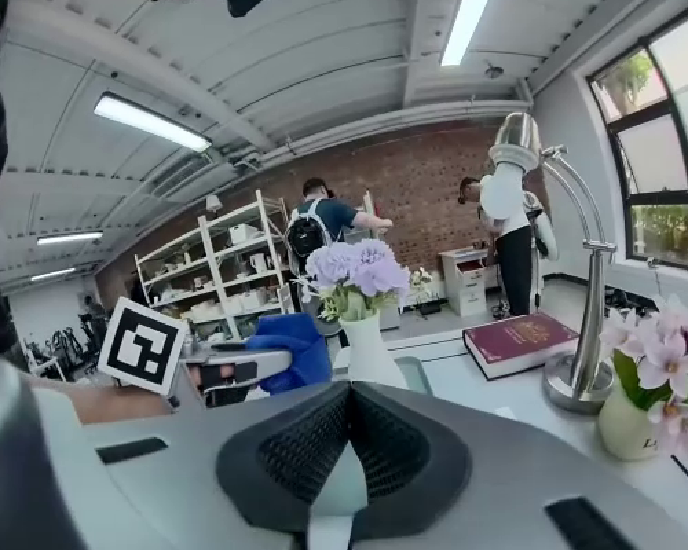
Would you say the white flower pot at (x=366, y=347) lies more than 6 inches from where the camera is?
yes
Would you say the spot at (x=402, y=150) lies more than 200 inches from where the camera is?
no
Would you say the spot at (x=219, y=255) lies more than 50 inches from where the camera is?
yes
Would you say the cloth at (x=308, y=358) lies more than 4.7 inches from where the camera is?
yes
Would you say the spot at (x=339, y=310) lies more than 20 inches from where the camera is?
no
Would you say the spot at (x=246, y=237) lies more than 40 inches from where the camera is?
yes
